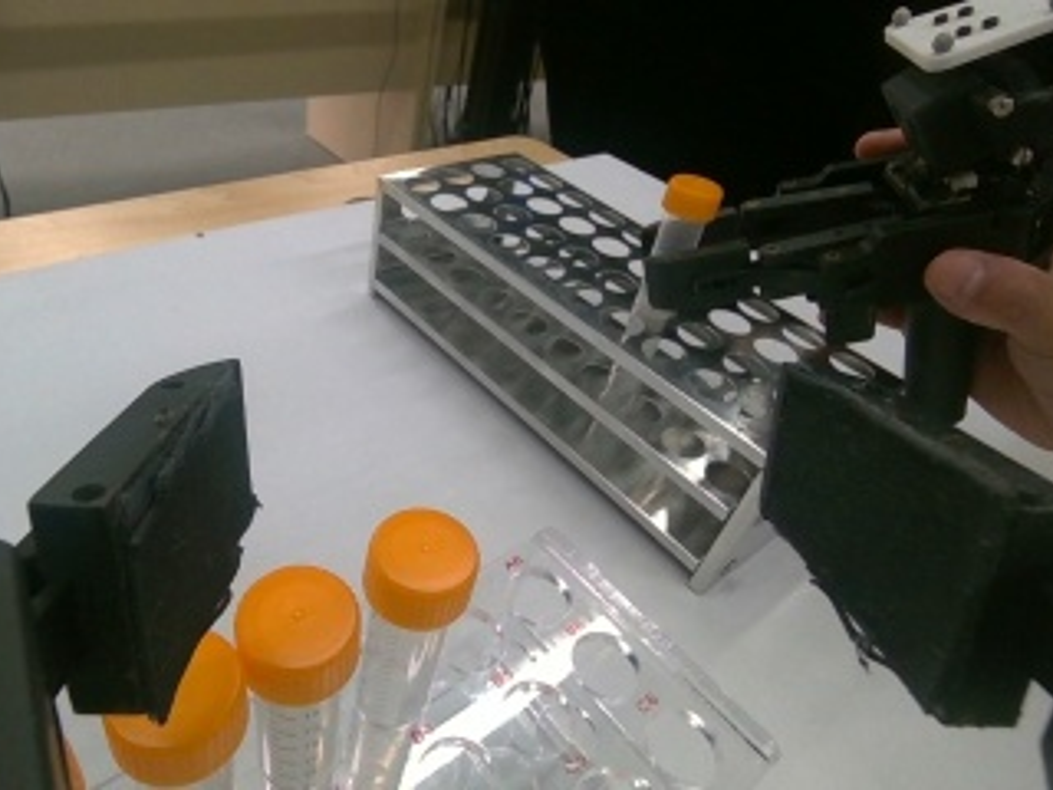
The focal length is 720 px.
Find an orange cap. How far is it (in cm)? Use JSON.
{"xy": [422, 551], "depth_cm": 13.0}
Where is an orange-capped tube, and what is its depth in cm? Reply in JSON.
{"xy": [297, 613], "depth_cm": 11.8}
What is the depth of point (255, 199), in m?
0.534
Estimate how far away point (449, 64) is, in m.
1.794
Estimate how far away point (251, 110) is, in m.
2.469
